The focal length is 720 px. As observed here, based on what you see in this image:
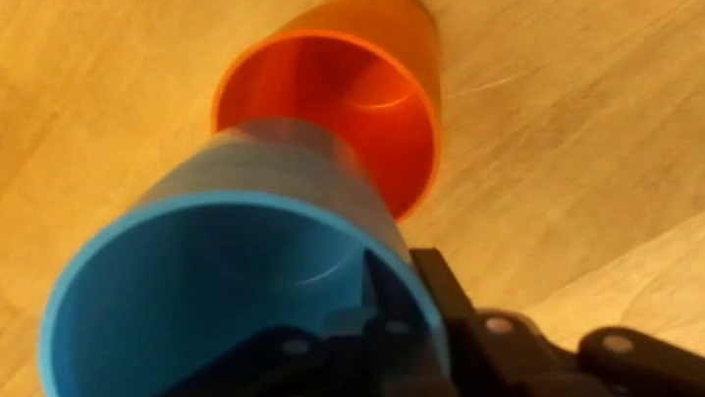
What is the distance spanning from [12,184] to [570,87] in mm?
298

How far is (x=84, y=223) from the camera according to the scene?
15.68 inches

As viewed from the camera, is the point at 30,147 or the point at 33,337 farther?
the point at 33,337

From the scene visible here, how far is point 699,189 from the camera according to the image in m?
0.306

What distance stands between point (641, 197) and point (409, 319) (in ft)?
0.696

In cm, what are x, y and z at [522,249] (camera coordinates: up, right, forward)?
(-2.4, 7.8, 34.1)

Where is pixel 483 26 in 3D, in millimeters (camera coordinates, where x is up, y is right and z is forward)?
(67, 50, 289)

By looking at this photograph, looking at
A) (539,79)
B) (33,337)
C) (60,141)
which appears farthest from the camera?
(33,337)

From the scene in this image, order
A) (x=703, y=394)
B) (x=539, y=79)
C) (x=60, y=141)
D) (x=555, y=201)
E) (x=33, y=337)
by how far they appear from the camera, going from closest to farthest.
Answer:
1. (x=703, y=394)
2. (x=539, y=79)
3. (x=555, y=201)
4. (x=60, y=141)
5. (x=33, y=337)

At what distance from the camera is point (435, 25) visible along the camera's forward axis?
29.3cm

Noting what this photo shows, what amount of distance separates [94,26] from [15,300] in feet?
0.708

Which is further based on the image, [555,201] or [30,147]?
[30,147]

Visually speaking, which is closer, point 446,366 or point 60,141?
point 446,366

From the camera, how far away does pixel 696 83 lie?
284 millimetres

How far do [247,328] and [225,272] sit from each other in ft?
0.058

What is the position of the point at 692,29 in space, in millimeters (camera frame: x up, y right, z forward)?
(60, 121, 274)

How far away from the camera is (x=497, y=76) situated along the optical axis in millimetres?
299

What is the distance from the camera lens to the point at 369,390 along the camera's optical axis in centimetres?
10.7

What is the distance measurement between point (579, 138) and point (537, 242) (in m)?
0.055

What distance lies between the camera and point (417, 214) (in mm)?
344

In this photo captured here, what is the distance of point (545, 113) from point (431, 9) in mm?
63

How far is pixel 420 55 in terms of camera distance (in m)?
0.243

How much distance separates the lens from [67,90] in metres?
0.351
